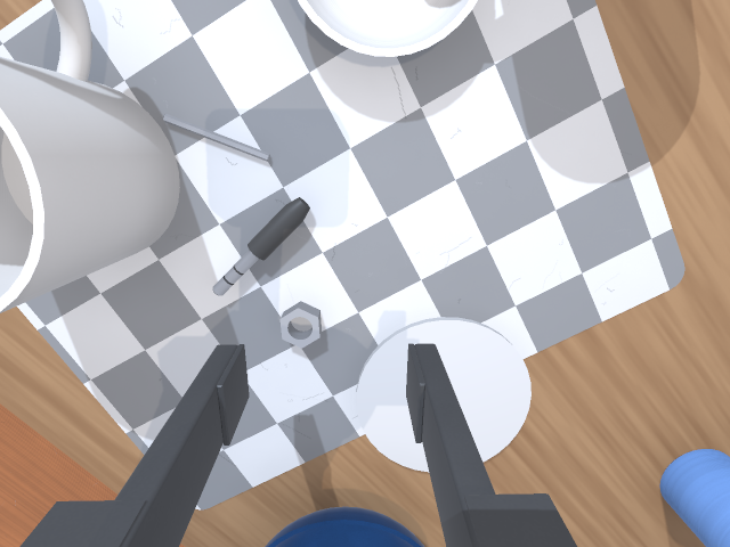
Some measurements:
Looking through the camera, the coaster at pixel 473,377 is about 220 mm away.
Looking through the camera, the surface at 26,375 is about 223 mm away.
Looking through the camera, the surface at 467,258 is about 205 mm away.
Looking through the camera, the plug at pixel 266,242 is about 191 mm away.
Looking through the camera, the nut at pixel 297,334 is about 211 mm away.
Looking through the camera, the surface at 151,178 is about 167 mm away.
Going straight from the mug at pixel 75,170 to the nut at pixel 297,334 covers 120 mm.
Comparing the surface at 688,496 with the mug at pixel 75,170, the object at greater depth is the surface at 688,496.
